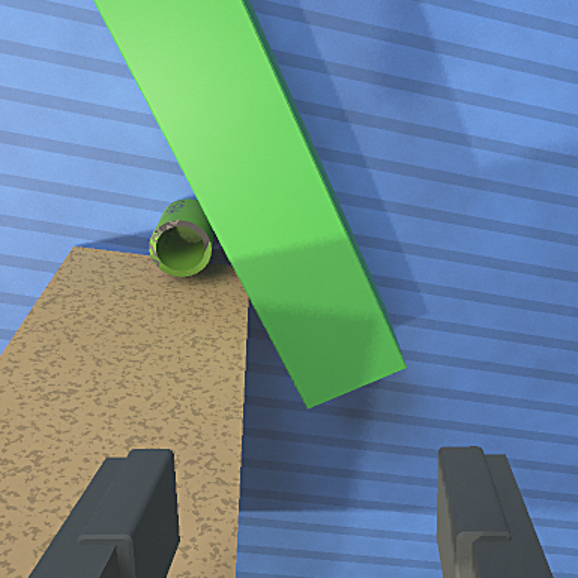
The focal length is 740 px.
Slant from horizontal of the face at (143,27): 0°
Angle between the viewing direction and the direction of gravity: 24°
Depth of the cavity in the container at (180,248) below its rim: 0.04 meters
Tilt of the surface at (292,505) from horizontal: 0°
